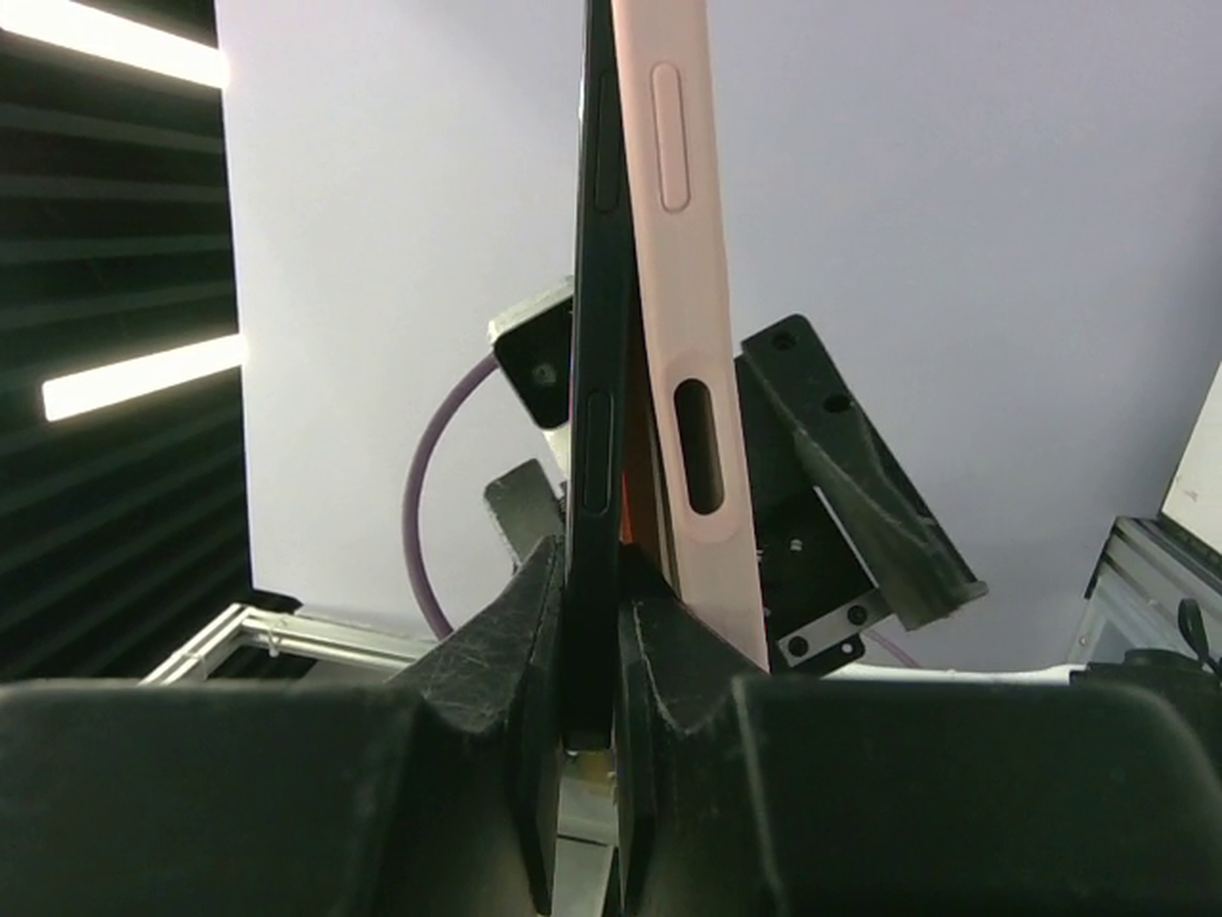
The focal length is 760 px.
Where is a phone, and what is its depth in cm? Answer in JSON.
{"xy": [659, 33], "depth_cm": 9.9}
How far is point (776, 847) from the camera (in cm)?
3.0
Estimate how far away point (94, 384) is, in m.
2.04
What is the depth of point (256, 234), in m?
0.73
